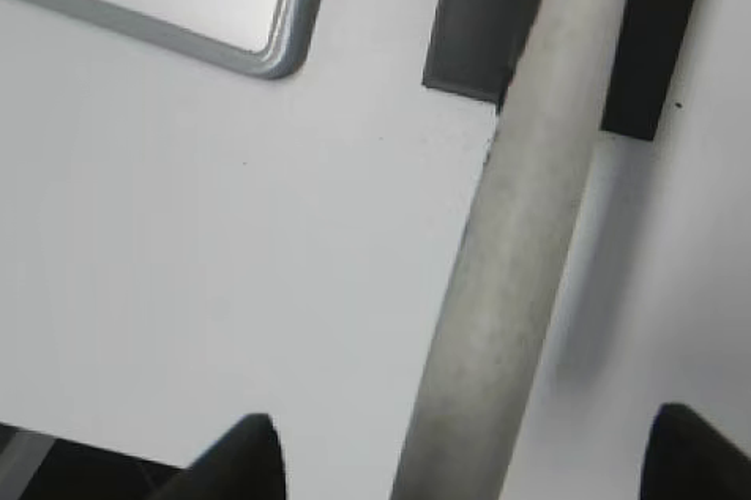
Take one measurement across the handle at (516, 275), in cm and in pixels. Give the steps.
Physical span ~ 1.7 cm
Edges: (456, 258), (558, 287)
Apparent span = sqrt((558 - 456)**2 + (287 - 258)**2) = 106 px
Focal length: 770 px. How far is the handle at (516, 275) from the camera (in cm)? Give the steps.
Distance = focal length * physical span / apparent span = 770 * 1.7 / 106 = 12.3 cm
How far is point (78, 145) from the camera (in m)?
0.27
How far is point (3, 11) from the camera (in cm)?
26.0
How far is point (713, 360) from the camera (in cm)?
27.7
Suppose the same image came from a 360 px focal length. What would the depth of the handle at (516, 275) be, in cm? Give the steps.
Distance = focal length * physical span / apparent span = 360 * 1.7 / 106 = 5.8 cm
